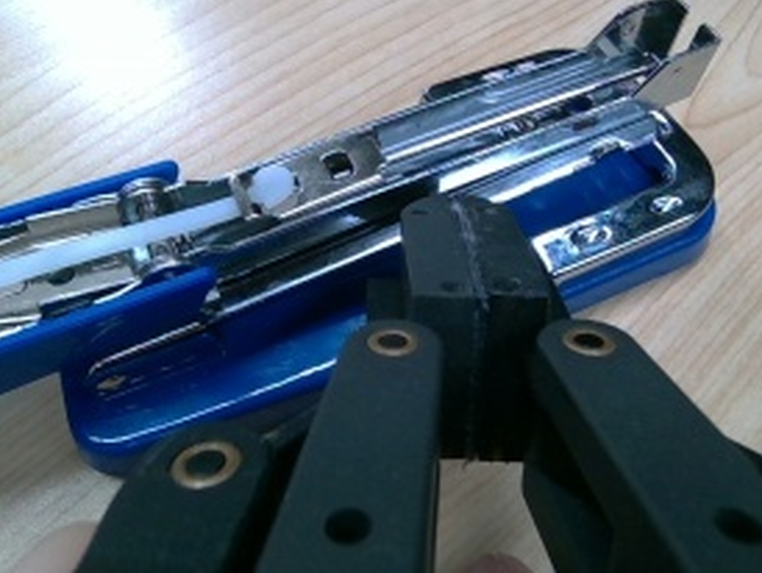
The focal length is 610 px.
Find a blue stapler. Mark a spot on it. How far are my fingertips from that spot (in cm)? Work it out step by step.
Where the fingertips would meet: pixel (443, 279), depth ≈ 11.4 cm
Blue stapler: pixel (165, 287), depth ≈ 8.8 cm
Forward = object depth - fingertip depth = 8.8 - 11.4 = -2.6 cm
Right of the fingertips ≈ -4.3 cm
Down from the fingertips ≈ 0.0 cm
Straight-line distance = sqrt(forward^2 + right^2 + down^2) = sqrt((-2.6)^2 + (-4.3)^2 + 0.0^2) = 5.0 cm
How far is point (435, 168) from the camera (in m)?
0.11
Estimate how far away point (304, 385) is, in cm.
10.4
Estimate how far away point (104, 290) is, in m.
0.09
